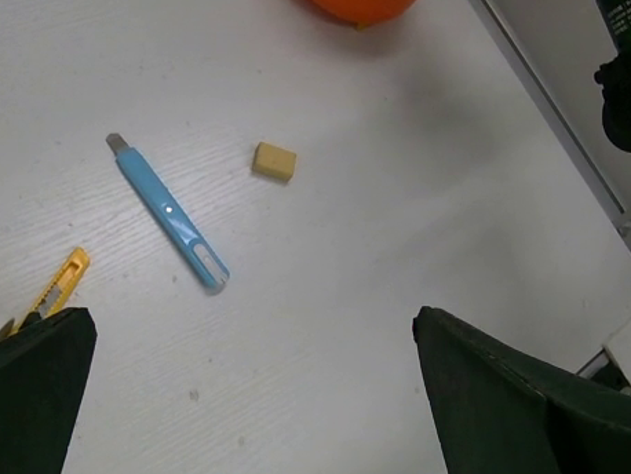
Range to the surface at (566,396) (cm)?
Estimated at 8.5cm.

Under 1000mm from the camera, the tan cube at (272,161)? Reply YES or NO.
YES.

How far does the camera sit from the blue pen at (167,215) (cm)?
38.7cm from the camera.

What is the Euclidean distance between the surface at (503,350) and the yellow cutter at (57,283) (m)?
Approximately 0.317m.

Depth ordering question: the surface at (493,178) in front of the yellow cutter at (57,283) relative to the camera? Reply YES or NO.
NO.

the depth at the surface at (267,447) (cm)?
Somewhere near 37.0cm.

